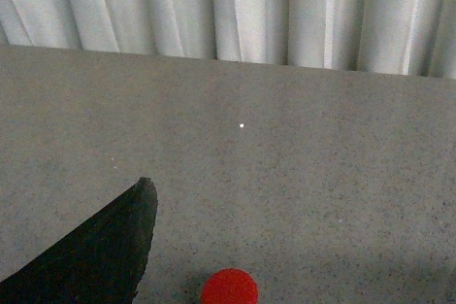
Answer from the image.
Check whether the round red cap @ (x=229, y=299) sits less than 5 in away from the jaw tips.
no
